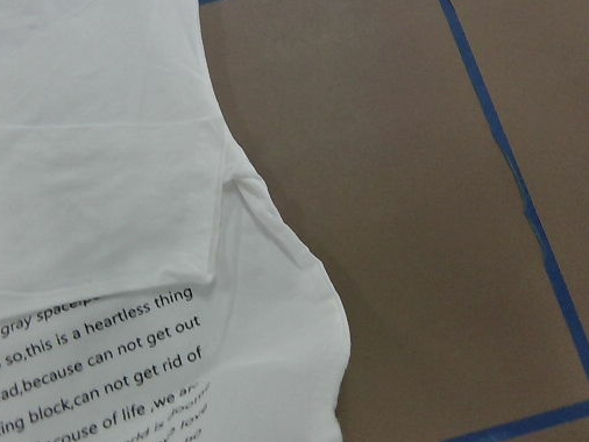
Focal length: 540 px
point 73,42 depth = 45.6 cm
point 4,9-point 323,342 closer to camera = Point 323,342
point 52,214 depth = 41.2 cm
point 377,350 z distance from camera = 39.4 cm
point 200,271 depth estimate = 40.1 cm
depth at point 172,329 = 38.4 cm
